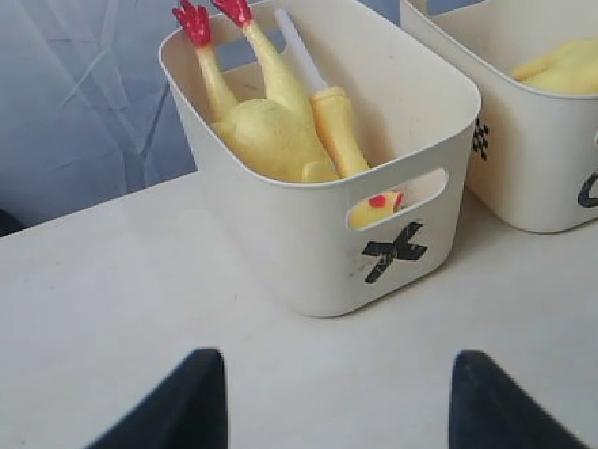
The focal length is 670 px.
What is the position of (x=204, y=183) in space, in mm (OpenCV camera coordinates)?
(-86, -37, 615)

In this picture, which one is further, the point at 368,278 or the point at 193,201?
the point at 193,201

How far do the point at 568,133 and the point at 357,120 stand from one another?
0.210 m

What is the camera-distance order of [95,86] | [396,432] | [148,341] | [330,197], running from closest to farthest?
[330,197], [396,432], [148,341], [95,86]

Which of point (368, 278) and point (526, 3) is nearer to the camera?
point (368, 278)

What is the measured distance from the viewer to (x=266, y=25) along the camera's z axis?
0.597 metres

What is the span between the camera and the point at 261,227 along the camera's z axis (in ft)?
1.532

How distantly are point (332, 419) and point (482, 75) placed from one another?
27.2cm

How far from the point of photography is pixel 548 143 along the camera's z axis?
0.480m

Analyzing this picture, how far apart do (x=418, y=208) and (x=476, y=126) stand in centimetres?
11.7

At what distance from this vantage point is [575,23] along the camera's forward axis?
0.635m

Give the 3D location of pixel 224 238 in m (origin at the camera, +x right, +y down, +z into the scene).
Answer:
(-0.066, 0.012, 0.595)

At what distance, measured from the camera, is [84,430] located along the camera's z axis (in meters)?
0.468

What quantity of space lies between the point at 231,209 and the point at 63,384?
177mm

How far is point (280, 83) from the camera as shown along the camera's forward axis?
528 mm

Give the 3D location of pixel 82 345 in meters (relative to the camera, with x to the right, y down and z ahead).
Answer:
(-0.164, 0.092, 0.522)

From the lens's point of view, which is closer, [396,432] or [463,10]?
[396,432]

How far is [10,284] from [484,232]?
40.3cm

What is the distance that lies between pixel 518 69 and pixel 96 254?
1.412ft

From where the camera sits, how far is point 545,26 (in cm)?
66.6

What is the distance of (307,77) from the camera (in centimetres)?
57.0

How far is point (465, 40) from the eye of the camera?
2.238 feet

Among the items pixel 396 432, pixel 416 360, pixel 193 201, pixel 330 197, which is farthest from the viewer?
pixel 193 201
